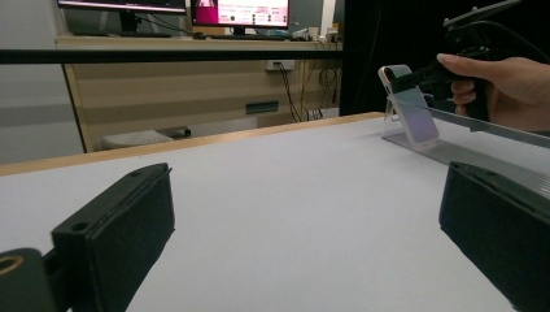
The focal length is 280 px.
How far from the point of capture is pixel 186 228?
0.838 feet

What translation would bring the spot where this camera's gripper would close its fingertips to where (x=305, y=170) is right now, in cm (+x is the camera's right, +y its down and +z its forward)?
(3.0, 1.2, 25.8)

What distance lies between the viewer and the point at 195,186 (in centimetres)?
32.6

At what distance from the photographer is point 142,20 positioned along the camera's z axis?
1.724 meters

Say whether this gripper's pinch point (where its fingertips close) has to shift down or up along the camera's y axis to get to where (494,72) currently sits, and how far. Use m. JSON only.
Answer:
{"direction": "up", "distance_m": 0.114}

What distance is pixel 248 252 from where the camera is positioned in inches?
9.01

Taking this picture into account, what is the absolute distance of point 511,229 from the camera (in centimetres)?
6.9

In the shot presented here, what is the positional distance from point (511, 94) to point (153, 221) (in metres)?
0.442

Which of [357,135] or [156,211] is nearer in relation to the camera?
[156,211]

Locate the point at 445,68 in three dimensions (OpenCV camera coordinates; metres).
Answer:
(0.239, -0.123, 0.393)

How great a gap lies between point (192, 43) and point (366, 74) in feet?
2.869

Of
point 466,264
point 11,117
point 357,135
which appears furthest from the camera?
point 11,117

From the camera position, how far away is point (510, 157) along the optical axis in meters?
0.379

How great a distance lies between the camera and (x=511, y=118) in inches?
15.04

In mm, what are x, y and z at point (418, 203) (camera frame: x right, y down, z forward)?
(156, 52, 306)

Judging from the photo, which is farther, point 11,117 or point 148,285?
point 11,117

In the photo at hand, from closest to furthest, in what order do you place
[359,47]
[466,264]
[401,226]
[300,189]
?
[466,264] → [401,226] → [300,189] → [359,47]

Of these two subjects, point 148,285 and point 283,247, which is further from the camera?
point 283,247

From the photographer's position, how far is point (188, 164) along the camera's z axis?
0.379m

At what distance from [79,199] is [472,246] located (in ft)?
1.102

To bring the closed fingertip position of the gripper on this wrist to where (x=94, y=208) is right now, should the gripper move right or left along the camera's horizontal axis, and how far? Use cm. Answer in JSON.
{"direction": "left", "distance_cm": 5.1}

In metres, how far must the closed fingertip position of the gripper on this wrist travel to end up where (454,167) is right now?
0.054

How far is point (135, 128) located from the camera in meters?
1.366

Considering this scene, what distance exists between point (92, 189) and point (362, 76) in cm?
140.0

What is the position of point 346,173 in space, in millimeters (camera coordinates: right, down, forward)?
(94, 23, 369)

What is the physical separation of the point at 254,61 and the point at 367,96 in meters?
0.631

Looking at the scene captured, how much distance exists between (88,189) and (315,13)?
370.8 cm
